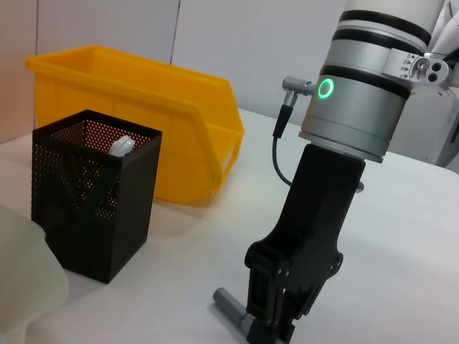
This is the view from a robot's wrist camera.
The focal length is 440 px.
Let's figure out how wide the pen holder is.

It's about 97 millimeters across.

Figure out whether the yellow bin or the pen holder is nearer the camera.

Looks like the pen holder.

